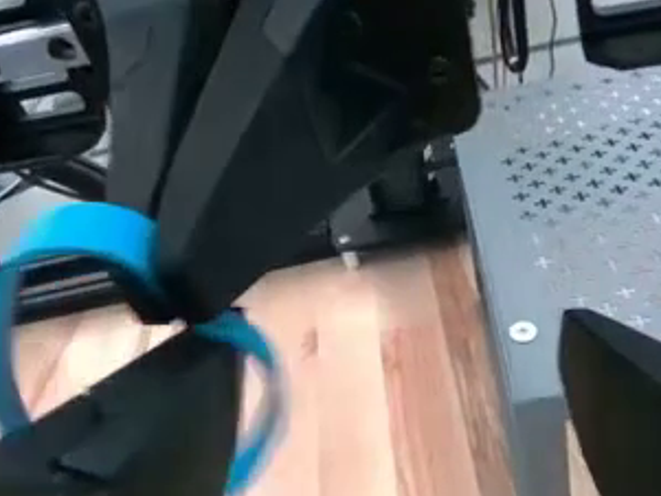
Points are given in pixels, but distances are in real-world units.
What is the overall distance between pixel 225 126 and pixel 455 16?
5.4cm

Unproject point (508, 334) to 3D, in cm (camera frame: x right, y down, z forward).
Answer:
(6.3, 3.0, 25.2)

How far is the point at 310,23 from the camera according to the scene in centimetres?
10.3

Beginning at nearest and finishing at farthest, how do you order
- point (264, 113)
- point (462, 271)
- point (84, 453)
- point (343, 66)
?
1. point (84, 453)
2. point (264, 113)
3. point (343, 66)
4. point (462, 271)

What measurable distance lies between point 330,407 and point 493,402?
0.332 feet

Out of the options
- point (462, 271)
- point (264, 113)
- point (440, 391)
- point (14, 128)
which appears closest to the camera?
point (264, 113)

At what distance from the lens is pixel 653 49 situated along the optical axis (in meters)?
0.137

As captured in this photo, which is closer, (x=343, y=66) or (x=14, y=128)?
(x=343, y=66)

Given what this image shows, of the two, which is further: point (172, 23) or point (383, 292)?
point (383, 292)

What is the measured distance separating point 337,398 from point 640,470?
1.259ft

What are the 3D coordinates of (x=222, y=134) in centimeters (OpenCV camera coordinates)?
(-1.4, -1.5, 9.2)

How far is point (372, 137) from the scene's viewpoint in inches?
4.99

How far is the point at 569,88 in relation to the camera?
38.8 centimetres

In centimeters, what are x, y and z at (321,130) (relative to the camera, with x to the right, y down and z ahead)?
(-0.1, -1.8, 11.1)

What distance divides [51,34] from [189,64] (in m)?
0.065

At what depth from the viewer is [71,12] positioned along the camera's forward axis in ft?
0.443

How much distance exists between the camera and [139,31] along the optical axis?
0.366ft

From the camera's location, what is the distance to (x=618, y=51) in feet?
0.453

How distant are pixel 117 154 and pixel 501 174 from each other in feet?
0.868

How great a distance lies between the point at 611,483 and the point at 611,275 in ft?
0.613

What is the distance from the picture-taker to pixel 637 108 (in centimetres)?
35.2

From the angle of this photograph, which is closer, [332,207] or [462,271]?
[332,207]

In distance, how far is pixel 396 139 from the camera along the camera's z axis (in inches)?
5.26
